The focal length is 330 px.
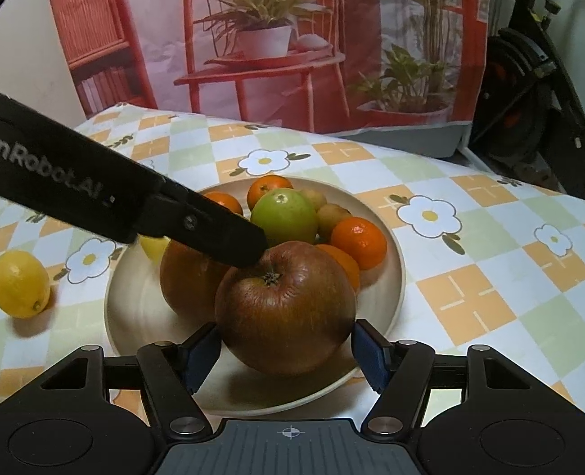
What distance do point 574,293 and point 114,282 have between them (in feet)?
1.12

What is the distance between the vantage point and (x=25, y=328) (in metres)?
0.21

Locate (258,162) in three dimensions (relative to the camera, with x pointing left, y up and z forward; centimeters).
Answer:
(3.6, 8.0, 35.1)

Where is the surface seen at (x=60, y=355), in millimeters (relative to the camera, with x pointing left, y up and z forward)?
(169, -85, 191)

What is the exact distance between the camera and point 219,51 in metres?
0.75

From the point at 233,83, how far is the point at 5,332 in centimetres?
78.9

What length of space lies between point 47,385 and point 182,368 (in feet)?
0.14

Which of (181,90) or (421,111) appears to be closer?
(181,90)

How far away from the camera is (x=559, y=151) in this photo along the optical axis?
0.78m

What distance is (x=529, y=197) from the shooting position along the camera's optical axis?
0.919ft

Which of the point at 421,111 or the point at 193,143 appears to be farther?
the point at 421,111

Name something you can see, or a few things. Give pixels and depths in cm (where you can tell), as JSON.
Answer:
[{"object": "beige plate", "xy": [141, 339]}, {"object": "red apple", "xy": [188, 280], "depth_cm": 17.1}, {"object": "printed backdrop", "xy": [280, 47], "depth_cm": 77.0}]

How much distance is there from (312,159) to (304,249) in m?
0.23

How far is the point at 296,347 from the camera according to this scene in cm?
12.0

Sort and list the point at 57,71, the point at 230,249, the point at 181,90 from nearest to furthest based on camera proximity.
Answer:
the point at 230,249
the point at 181,90
the point at 57,71

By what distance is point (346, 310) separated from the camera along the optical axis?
0.13m

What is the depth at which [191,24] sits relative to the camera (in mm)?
681

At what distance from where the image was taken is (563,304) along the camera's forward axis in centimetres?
18.4
